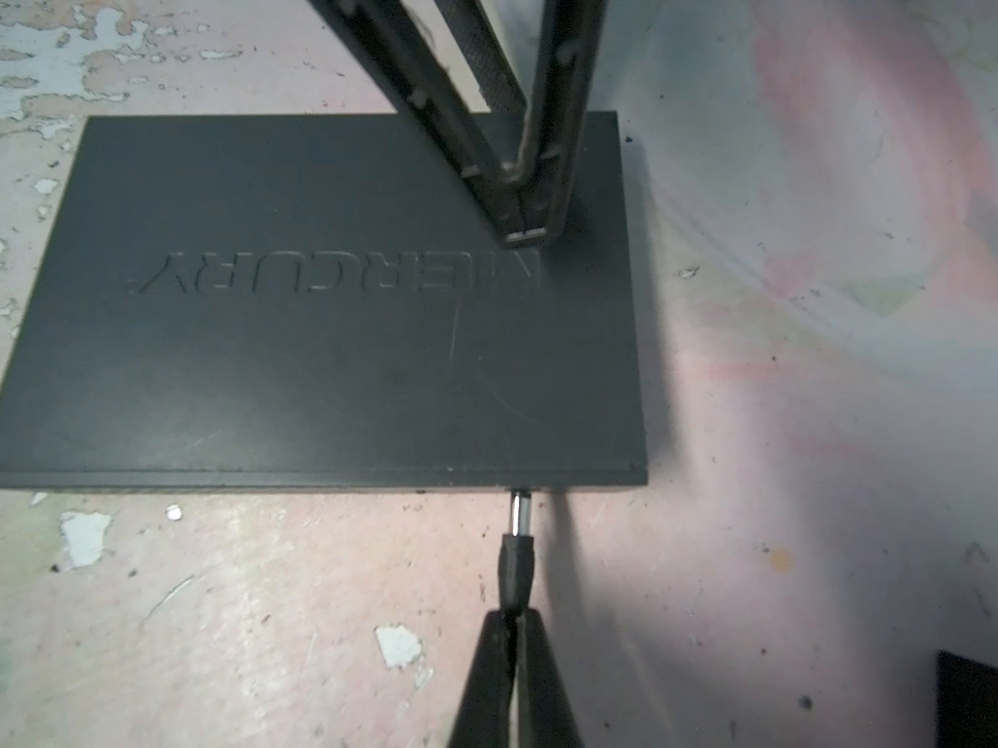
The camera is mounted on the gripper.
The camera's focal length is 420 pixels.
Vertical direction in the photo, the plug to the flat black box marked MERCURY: up.
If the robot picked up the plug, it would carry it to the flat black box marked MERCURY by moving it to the left in the frame.
